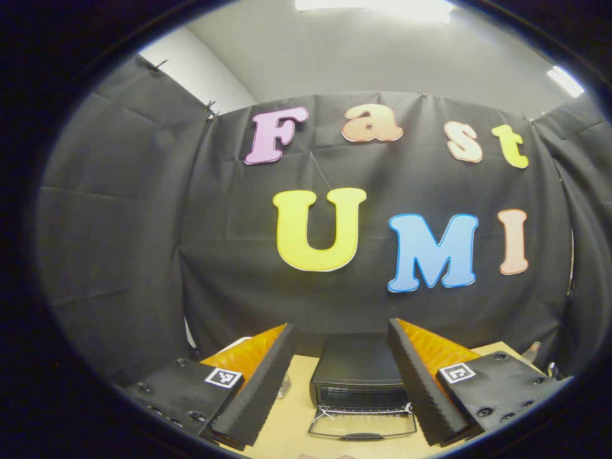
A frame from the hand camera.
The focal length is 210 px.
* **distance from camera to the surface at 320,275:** 72 cm
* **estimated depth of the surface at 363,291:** 67 cm
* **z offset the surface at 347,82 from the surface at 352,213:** 101 cm
